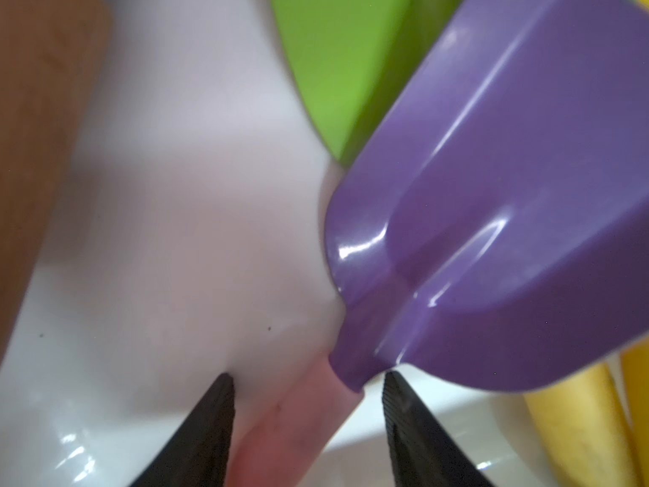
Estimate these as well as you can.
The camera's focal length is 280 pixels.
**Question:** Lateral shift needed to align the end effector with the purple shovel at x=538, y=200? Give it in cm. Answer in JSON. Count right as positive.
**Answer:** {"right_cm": 5.4}

